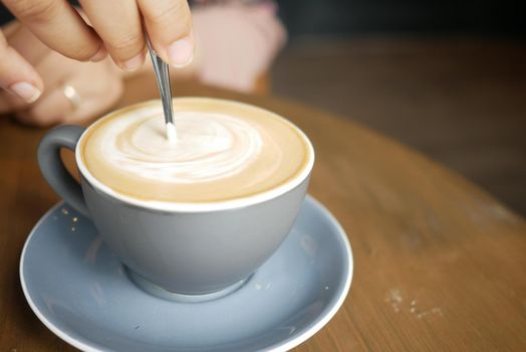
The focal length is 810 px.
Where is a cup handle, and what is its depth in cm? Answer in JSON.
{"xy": [58, 167], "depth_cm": 39.5}
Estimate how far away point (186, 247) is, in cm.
34.5
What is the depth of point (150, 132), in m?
0.390
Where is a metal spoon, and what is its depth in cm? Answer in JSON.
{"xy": [164, 91], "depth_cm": 37.6}
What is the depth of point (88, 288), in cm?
37.5
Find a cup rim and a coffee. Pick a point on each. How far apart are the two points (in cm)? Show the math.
Cup rim: pixel (198, 205), depth ≈ 33.1 cm
Coffee: pixel (197, 151), depth ≈ 37.2 cm
Offset across the image ≈ 2.4 cm
Depth offset = 37.2 - 33.1 = 4.1 cm
Distance = √(offset across the image² + depth offset²) = √(2.4² + 4.1²) = 4.8 cm
